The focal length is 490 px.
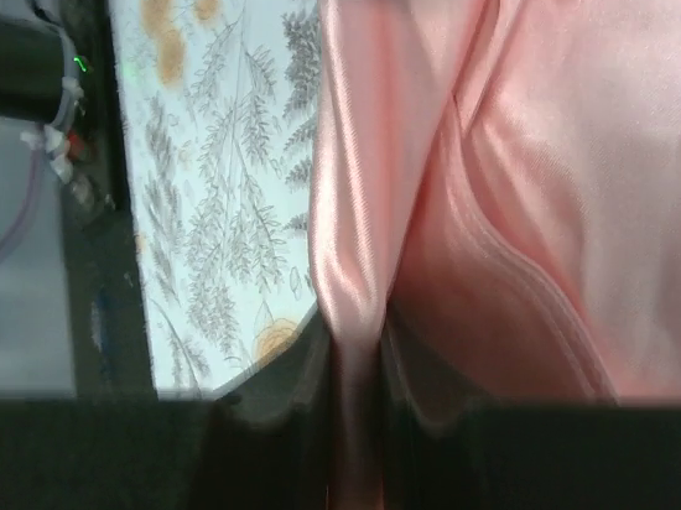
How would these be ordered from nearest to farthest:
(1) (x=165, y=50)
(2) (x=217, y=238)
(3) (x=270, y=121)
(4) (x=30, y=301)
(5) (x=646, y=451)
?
(5) (x=646, y=451), (3) (x=270, y=121), (2) (x=217, y=238), (1) (x=165, y=50), (4) (x=30, y=301)

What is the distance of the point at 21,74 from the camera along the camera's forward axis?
0.964ft

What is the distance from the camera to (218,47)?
22.0 cm

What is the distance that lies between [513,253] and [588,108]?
39 mm

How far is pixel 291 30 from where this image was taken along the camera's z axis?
0.606ft

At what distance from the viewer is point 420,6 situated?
0.13 meters

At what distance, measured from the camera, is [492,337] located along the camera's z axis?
0.13 m

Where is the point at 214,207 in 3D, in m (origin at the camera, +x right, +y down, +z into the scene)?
(-0.057, -0.022, 0.224)

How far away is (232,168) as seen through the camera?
0.701ft

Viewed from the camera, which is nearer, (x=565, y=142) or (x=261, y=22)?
(x=565, y=142)

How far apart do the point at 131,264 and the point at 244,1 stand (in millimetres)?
161

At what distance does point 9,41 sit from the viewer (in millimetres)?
288

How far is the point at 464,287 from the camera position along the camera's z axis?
0.13 m

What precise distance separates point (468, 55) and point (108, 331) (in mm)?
278

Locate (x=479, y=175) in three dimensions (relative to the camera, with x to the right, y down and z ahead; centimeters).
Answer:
(3.7, -2.1, 12.9)

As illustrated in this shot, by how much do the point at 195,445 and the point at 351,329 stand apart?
0.08 m

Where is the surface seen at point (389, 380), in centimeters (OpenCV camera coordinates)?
(0.9, 2.2, 8.4)

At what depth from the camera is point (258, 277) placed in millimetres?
202

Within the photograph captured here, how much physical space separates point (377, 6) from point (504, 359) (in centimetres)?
10.1

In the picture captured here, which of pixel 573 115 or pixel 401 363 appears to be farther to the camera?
pixel 573 115

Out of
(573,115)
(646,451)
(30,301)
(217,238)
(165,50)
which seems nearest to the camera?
(646,451)

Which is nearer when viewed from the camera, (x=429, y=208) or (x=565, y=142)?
(x=565, y=142)

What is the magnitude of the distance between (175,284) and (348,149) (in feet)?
0.50
